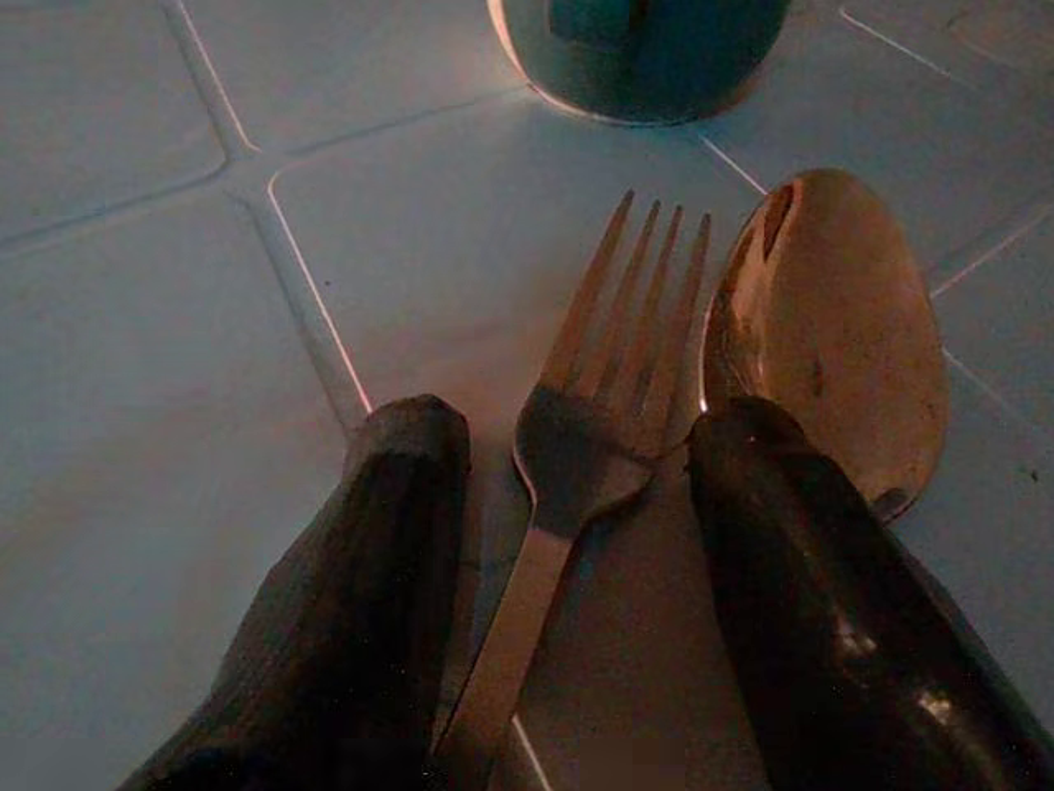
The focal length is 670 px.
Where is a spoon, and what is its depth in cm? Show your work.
Pixel: (834, 336)
Edge pixels: (730, 264), (947, 395)
Size in pixels = √((947 − 730)² + (395 − 264)²) = 253 px
Actual size ≈ 4.5 cm
Distance from the camera = focal length × actual size / size in pixels = 670 × 4.5 / 253 = 11.9 cm
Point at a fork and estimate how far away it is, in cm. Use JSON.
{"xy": [568, 454], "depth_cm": 10.3}
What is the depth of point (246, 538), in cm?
9.4
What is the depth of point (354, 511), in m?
0.069
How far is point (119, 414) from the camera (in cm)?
10.6
